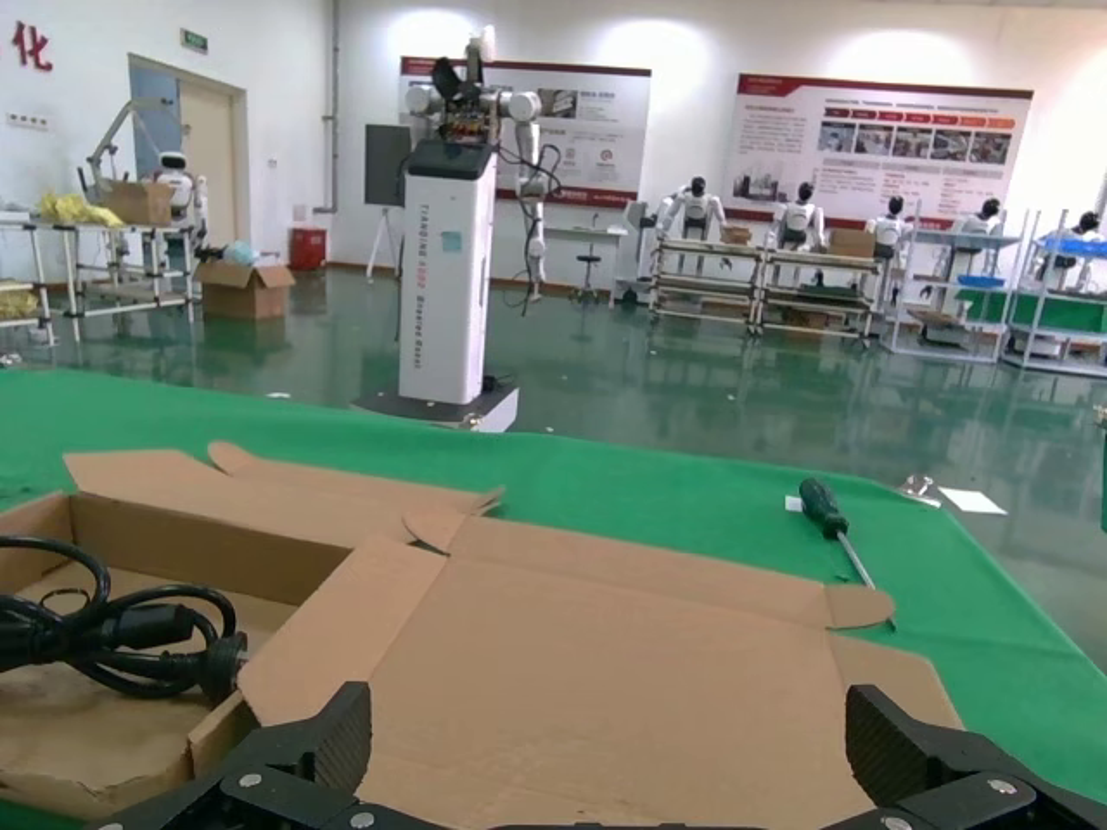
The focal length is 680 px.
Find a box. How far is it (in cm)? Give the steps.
Pixel: (239, 293)
Edge pixels: (205, 288), (288, 293)
Size in the image = sqrt((288 - 205)^2 + (293 - 288)^2) = 83 px
Physical size: about 60.7 cm
Depth = focal length * physical size / size in the image = 680 * 60.7 / 83 = 497.3 cm
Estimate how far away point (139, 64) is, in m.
5.122
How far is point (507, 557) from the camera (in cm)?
50.3
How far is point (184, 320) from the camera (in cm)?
481.7
